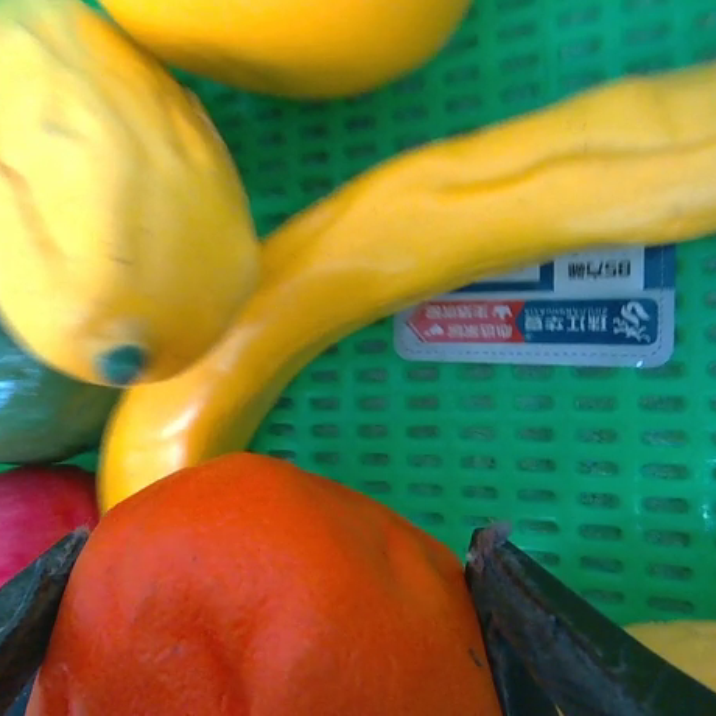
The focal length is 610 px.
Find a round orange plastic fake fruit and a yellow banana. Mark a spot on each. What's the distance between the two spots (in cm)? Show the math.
Round orange plastic fake fruit: at (248, 587), depth ≈ 6.9 cm
Yellow banana: at (638, 159), depth ≈ 9.9 cm
Offset in the image plane ≈ 8.6 cm
Depth offset = 9.9 - 6.9 = 3.0 cm
Total distance = √(offset in the image plane² + depth offset²) = √(8.6² + 3.0²) = 9.1 cm
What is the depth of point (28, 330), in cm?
9.8
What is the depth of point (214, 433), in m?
0.13
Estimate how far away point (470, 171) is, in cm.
10.9
